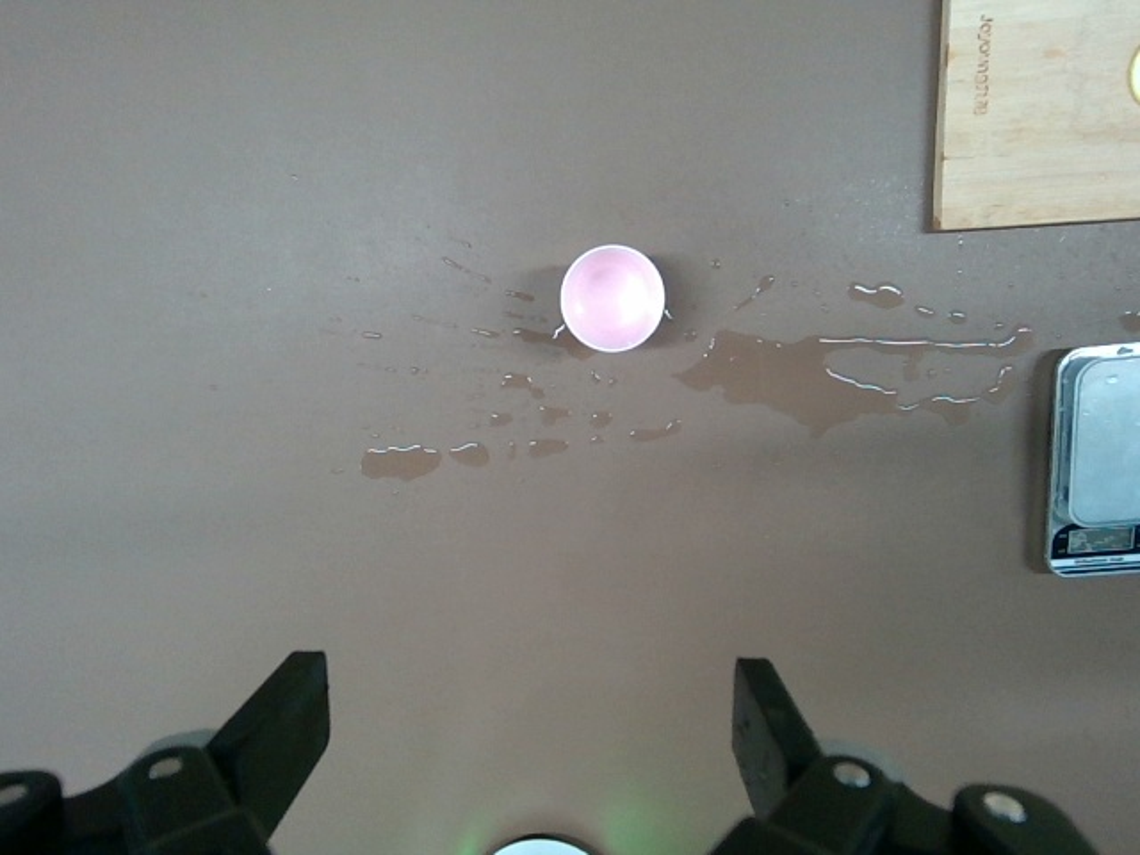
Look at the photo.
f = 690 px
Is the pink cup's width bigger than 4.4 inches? No
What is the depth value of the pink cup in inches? Approximately 21.0 inches
